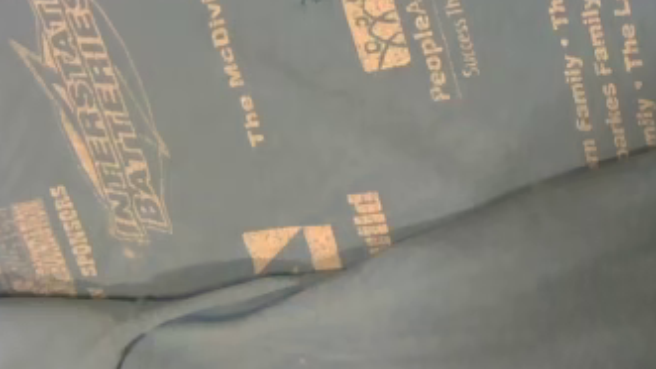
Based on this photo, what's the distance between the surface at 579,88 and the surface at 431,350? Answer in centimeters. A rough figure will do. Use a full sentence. The segment joining the surface at 579,88 and the surface at 431,350 has a length of 10 cm.
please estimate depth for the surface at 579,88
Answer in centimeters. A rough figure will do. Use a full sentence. Along the camera's viewing axis, the surface at 579,88 is 18 cm out.
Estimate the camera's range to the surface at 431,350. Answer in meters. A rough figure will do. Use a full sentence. In this image, the depth of the surface at 431,350 is roughly 0.23 m.
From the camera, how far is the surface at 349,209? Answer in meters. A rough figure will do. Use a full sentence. From where the picture was taken, the surface at 349,209 is about 0.23 m away.
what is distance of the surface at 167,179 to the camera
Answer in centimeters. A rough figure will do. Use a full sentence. The camera sees the surface at 167,179 at a depth of 27 cm.
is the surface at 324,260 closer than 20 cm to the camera No.
